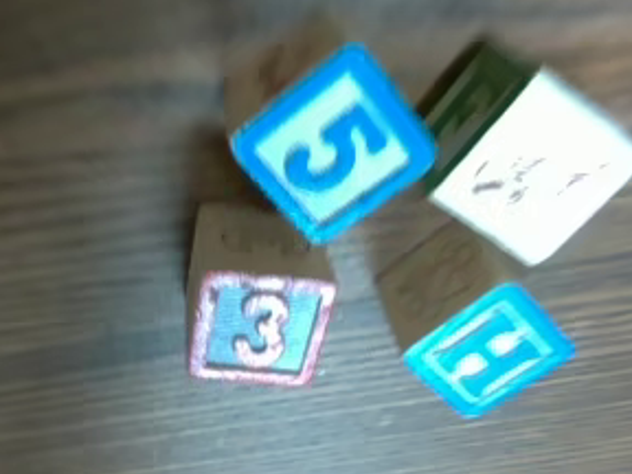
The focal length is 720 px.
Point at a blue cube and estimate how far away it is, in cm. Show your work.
Position in the image: (334, 150)
Opposite edges: (270, 196), (403, 95)
Span in the image = sqrt((403 - 270)^2 + (196 - 95)^2) = 167 px
Real span ≈ 3.1 cm
Distance from the camera = focal length * real span / span in the image = 720 * 3.1 / 167 = 13.4 cm
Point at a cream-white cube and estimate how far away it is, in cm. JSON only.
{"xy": [538, 154], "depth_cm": 13.7}
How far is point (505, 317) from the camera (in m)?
0.160
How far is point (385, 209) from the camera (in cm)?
17.7
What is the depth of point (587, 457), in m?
0.231
